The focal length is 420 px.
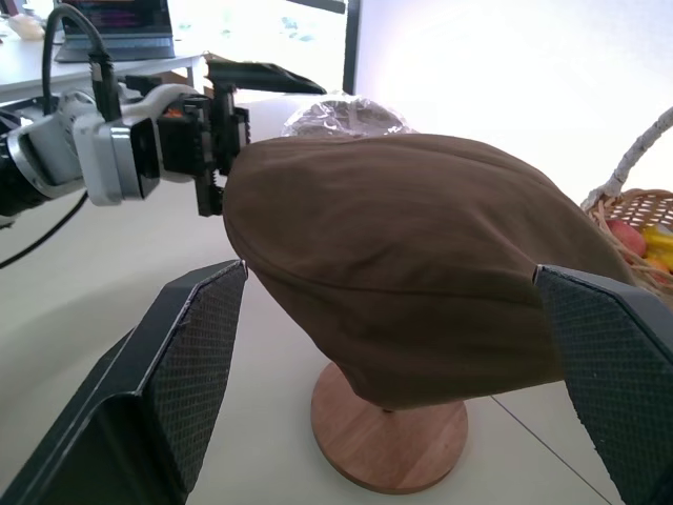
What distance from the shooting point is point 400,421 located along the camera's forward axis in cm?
34.7

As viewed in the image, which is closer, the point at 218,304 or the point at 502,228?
the point at 218,304

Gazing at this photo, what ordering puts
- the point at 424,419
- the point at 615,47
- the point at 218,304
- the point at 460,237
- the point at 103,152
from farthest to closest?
1. the point at 615,47
2. the point at 424,419
3. the point at 103,152
4. the point at 460,237
5. the point at 218,304

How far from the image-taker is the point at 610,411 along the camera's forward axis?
0.075m

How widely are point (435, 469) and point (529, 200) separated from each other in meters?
0.228

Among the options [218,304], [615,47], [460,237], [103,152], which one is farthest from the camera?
[615,47]

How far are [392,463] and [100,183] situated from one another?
28.8 cm

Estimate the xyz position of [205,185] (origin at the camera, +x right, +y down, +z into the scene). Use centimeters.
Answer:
(-8.6, -4.6, 28.4)

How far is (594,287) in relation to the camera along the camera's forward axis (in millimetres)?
82

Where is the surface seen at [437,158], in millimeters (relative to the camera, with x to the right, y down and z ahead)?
(55, -48, 212)

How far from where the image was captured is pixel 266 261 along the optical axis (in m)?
0.201

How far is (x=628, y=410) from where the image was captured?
70 mm

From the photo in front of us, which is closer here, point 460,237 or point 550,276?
point 550,276

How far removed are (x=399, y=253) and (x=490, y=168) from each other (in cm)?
7.7

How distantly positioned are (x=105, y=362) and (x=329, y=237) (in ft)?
0.426

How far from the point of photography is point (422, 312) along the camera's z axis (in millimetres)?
168

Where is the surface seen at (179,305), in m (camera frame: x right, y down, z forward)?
(-0.026, 0.009, 0.072)

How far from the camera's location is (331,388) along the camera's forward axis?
14.45 inches

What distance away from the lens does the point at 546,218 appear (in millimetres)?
197

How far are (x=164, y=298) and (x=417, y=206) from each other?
0.127 meters

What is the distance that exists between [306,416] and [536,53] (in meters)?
0.716

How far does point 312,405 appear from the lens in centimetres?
35.3

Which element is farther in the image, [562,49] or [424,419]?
[562,49]
